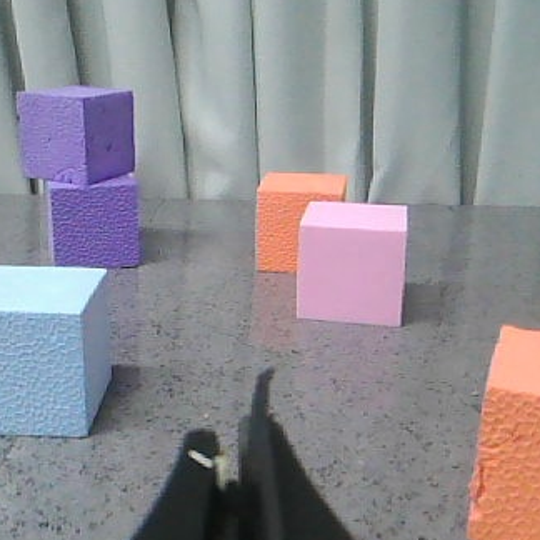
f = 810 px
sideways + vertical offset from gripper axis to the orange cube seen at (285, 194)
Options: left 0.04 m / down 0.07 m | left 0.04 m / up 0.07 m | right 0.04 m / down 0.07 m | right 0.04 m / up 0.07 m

right 0.04 m / down 0.07 m

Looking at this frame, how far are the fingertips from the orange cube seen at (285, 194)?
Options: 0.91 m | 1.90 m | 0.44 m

0.44 m

